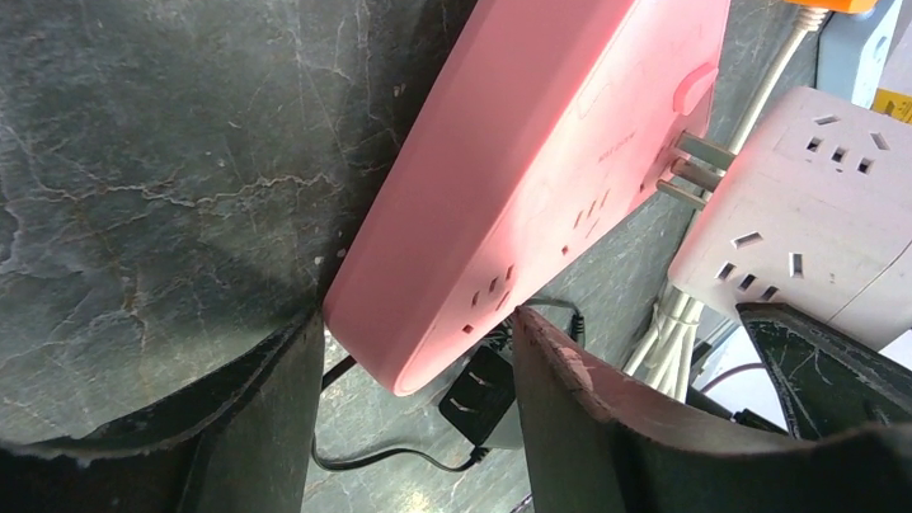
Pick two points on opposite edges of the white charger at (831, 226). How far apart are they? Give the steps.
True size ≈ 6.2 cm
Edges: (800, 308), (876, 113)
Size in the image = √((876 − 800)² + (308 − 113)²) = 209 px
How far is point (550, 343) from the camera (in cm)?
11.0
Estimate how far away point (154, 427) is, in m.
0.07
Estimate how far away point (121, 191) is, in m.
0.10
